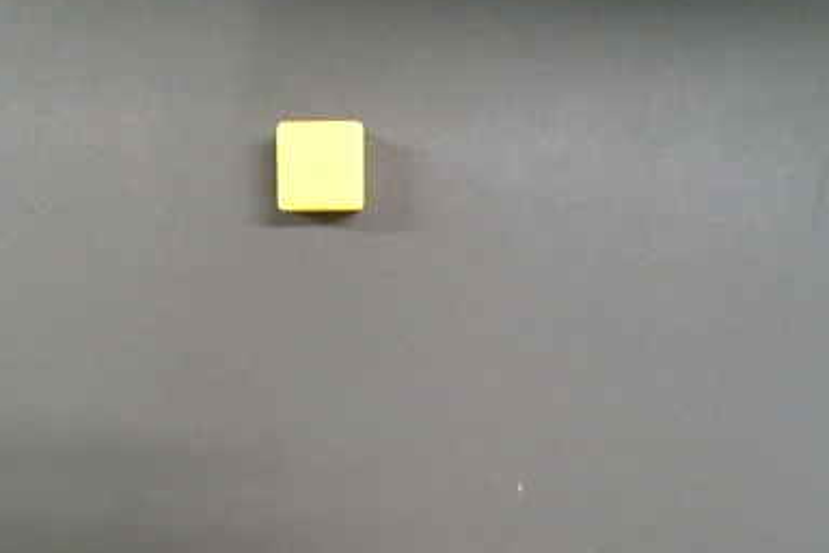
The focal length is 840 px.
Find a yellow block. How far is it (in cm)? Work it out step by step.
Location: (320, 154)
Endpoints: (320, 122), (320, 212)
Size in pixels = 212 − 122 = 90 px
Physical size ≈ 5.1 cm
Depth = focal length × physical size / size in pixels = 840 × 5.1 / 90 = 47.6 cm
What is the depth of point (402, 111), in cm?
52.2
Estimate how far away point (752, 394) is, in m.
0.550
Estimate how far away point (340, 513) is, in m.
0.573
